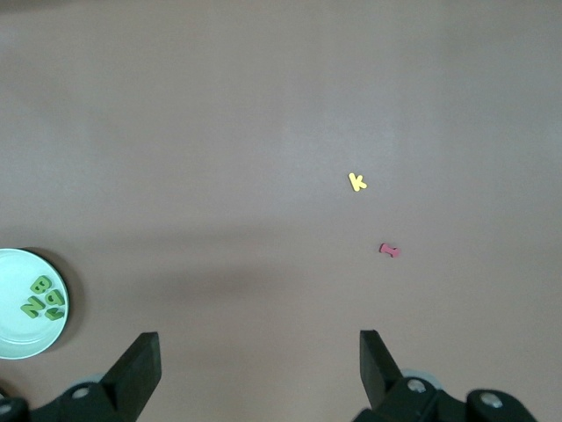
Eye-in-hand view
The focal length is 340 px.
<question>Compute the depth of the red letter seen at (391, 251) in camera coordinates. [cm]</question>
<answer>That's 60.8cm.</answer>
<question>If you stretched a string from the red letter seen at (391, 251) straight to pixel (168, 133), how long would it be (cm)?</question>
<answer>Best guess: 44.8cm.</answer>
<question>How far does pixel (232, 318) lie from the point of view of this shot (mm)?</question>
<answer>Depth: 622mm.</answer>
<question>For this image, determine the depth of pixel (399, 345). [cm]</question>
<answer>62.6cm.</answer>
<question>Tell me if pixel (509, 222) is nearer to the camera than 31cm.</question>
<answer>No</answer>
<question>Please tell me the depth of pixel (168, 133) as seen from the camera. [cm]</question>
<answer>59.7cm, roughly.</answer>
